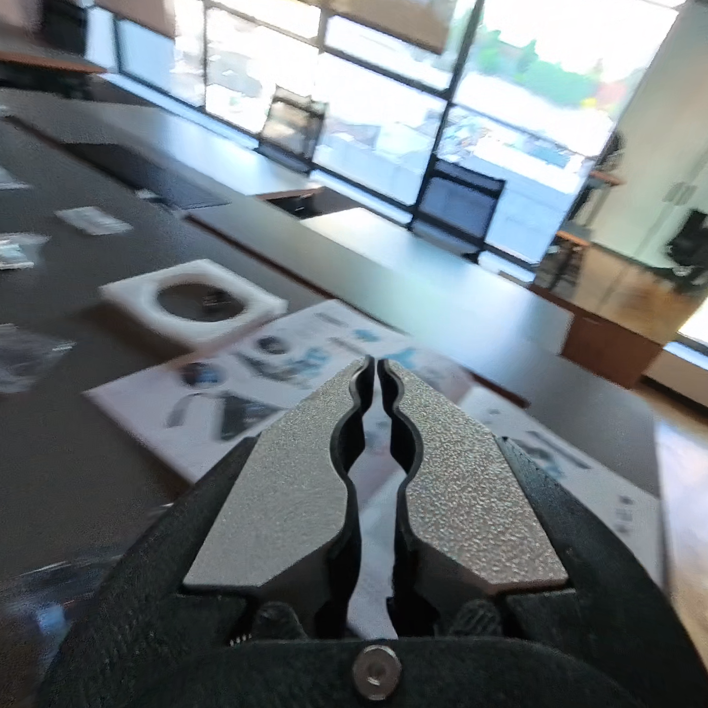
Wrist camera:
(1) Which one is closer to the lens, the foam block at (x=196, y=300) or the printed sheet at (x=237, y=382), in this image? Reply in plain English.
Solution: The printed sheet is in front.
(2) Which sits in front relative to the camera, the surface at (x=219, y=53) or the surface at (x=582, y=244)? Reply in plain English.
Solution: That would be the surface at (x=582, y=244).
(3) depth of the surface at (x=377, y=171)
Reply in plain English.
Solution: 3749 mm, roughly.
